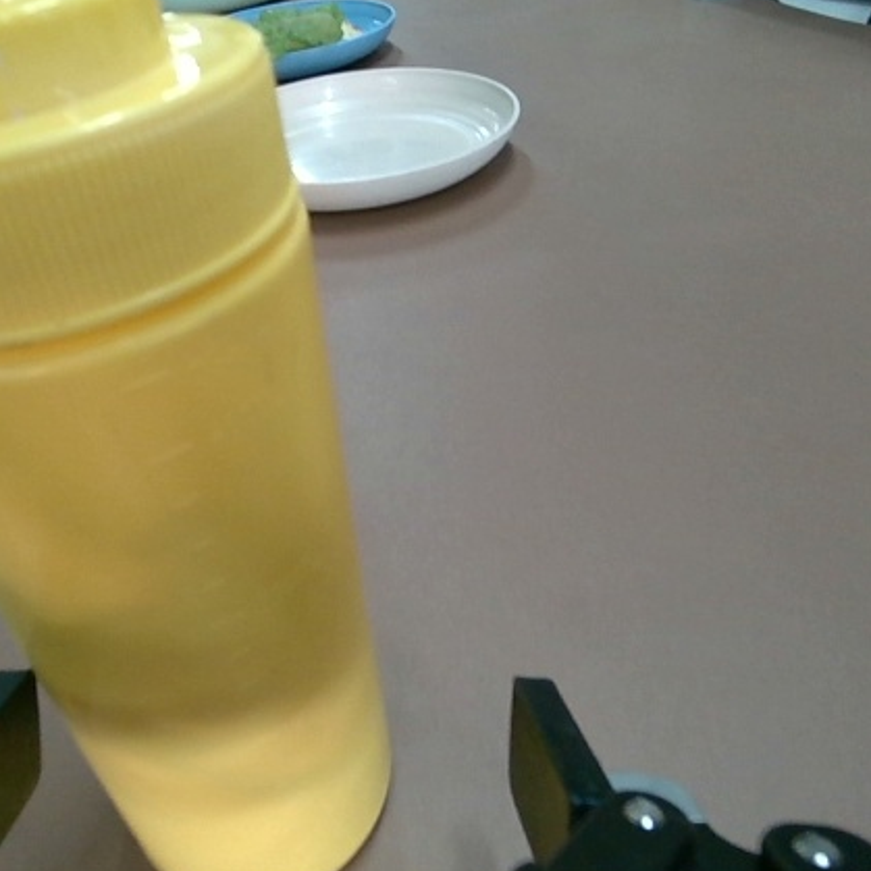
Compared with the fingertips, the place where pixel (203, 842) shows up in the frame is lower.
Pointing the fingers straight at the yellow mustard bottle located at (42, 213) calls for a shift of 1.8 centimetres left and 8.7 centimetres up.
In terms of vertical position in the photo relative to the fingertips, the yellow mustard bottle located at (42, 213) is further up.
